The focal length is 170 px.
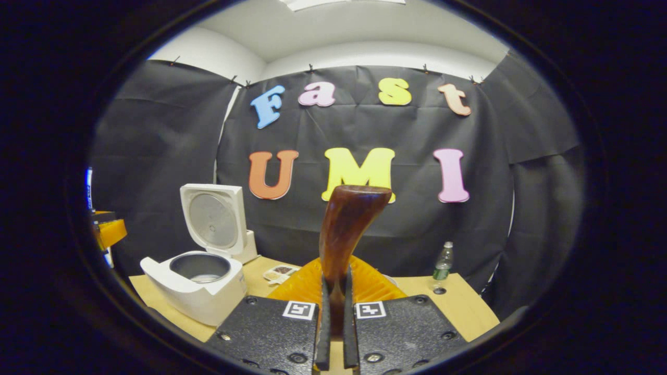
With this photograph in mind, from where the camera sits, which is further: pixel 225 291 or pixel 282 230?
pixel 282 230

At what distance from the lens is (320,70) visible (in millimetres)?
831

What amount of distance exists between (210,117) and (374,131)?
40.88 inches

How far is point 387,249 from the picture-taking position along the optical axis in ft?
2.283

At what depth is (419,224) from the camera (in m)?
0.672

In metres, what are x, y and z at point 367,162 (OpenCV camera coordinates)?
(0.159, -0.156, 0.776)

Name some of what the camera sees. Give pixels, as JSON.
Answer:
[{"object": "cooker", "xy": [200, 284]}]

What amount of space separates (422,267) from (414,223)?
0.888 feet

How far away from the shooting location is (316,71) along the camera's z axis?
2.750 ft

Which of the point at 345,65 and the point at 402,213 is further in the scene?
the point at 345,65

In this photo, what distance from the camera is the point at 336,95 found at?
2.678 feet

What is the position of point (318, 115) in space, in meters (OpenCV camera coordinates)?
(-0.084, -0.475, 0.834)

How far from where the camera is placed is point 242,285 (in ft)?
1.148

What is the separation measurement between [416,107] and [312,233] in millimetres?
924

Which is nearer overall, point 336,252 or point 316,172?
point 336,252

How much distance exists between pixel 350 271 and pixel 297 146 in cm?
83.3

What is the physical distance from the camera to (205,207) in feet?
1.208

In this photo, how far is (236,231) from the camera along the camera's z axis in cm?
38.0
